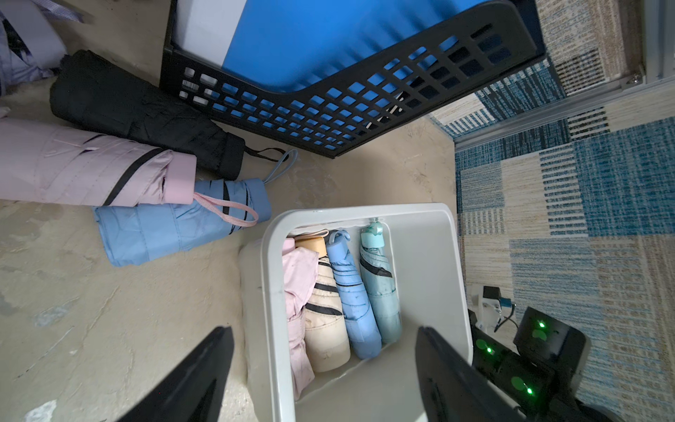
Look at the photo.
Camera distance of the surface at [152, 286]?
23.8 cm
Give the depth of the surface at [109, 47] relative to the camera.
24.4 cm
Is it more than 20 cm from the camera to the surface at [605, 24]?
yep
